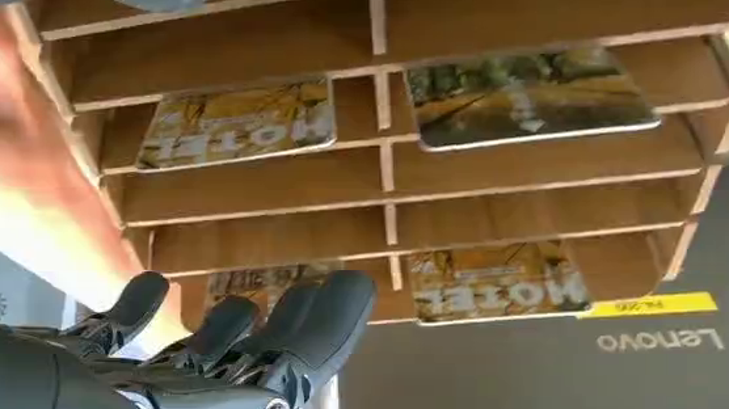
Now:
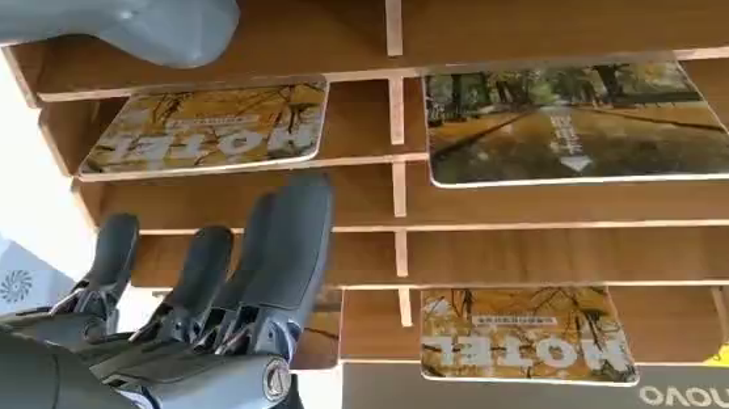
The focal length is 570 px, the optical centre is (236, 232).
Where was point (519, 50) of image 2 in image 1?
[479, 45]
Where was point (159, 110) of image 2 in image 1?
[189, 112]
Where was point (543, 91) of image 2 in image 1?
[501, 75]
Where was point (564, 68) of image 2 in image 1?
[515, 57]
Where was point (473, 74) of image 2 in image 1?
[445, 66]
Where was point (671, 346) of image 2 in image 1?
[619, 286]
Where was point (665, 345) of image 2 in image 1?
[613, 286]
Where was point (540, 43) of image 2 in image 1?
[495, 38]
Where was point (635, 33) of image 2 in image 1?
[568, 27]
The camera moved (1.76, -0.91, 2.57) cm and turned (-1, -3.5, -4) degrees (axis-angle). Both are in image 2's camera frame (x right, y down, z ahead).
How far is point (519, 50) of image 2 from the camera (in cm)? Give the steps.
Match in image 1: (479, 45)
Lens distortion: small
With the camera's turn undone = (479, 45) rotated by (1, 3.5, 4) degrees = (536, 48)
Shift in x = 536 - 519 = 17 px
Pixels from centre = 536 - 236 = 300 px
Depth = (focal length × move right - pixels from centre × move ahead) / shift = (570 × 1.76 - 300 × 2.57) / 17 = (1003.2 - 771) / 17 = 232.2 / 17 = 13.7 cm
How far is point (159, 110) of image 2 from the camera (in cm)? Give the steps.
Match in image 1: (189, 112)
Lens distortion: small
With the camera's turn undone = (189, 112) rotated by (1, 3.5, 4) degrees = (233, 100)
Shift in x = 233 - 159 = 74 px
Pixels from centre = 233 - 236 = -3 px
Depth = (focal length × move right - pixels from centre × move ahead) / shift = (570 × 1.76 - (-3) × 2.57) / 74 = (1003.2 - (-7.71)) / 74 = 1010.91 / 74 = 13.7 cm
